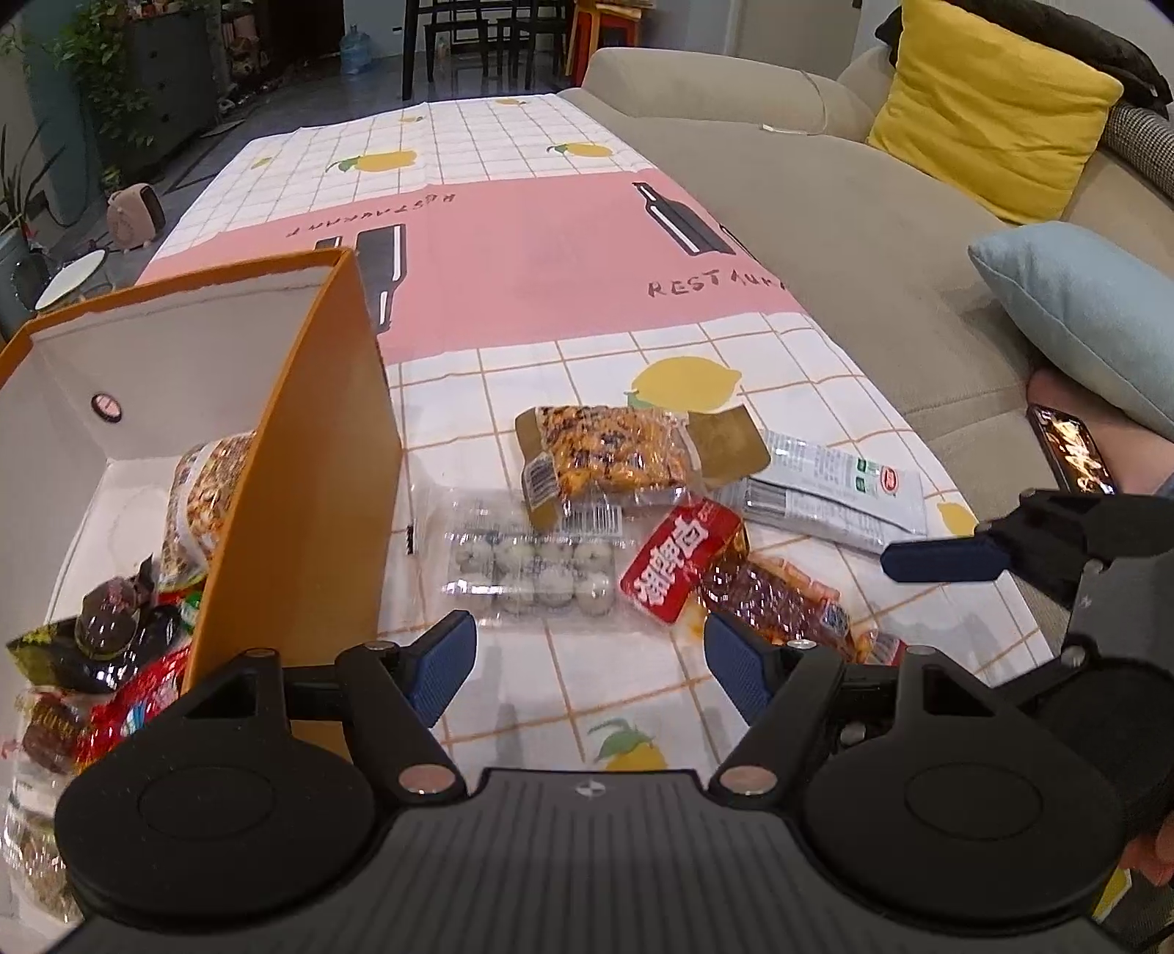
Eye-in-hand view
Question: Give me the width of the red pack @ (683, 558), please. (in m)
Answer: 0.028m

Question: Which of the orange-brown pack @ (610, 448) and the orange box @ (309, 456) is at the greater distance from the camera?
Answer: the orange-brown pack

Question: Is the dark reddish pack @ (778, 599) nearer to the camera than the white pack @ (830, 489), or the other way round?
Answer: the dark reddish pack

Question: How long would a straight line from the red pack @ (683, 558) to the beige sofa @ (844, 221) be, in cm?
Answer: 48.8cm

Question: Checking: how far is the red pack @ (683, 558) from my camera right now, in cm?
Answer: 22.4cm

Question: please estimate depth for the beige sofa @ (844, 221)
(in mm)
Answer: 501mm

